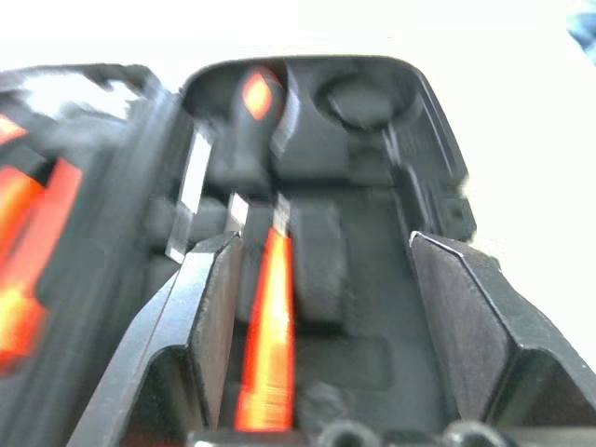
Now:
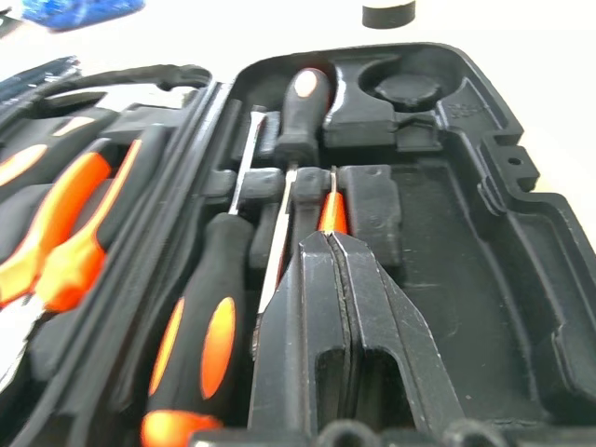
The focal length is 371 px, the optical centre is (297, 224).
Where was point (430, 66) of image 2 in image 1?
[387, 82]
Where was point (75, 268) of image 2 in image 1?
[11, 328]
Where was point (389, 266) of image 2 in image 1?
[332, 323]
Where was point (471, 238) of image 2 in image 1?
[413, 286]
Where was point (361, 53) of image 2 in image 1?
[318, 63]
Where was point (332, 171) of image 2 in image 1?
[283, 210]
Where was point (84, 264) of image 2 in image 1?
[20, 324]
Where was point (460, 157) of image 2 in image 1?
[409, 197]
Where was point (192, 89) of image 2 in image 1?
[136, 95]
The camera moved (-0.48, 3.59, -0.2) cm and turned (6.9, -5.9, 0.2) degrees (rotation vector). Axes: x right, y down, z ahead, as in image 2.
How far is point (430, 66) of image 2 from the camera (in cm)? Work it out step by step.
In image 1: (387, 82)
Lens distortion: small
With the camera's turn undone = (387, 82) rotated by (-6.9, 5.9, -0.2) degrees = (424, 127)
Shift in y = 127 - 66 = 61 px
Pixels from centre = 127 - 224 = -97 px
Depth = (focal length × move down - pixels from centre × move ahead) / shift = (371 × 3.59 - (-97) × (-0.2)) / 61 = (1331.89 - 19.4) / 61 = 1312.49 / 61 = 21.5 cm
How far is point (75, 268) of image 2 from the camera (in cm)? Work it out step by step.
In image 1: (11, 328)
Lens distortion: small
With the camera's turn undone = (11, 328) rotated by (-6.9, 5.9, -0.2) degrees = (58, 370)
Shift in y = 370 - 268 = 102 px
Pixels from centre = 370 - 224 = 146 px
Depth = (focal length × move down - pixels from centre × move ahead) / shift = (371 × 3.59 - 146 × (-0.2)) / 102 = (1331.89 - (-29.2)) / 102 = 1361.09 / 102 = 13.3 cm
